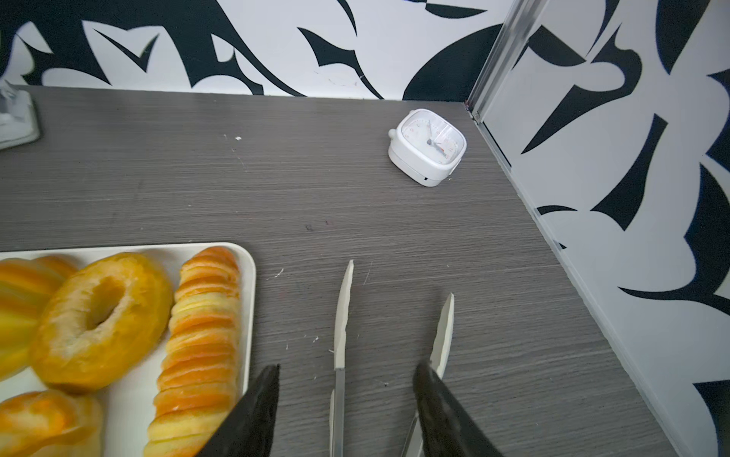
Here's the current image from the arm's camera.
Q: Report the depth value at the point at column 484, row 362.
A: 0.236 metres
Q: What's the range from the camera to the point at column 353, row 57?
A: 0.438 metres
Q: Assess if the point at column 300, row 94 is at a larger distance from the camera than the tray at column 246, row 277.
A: yes
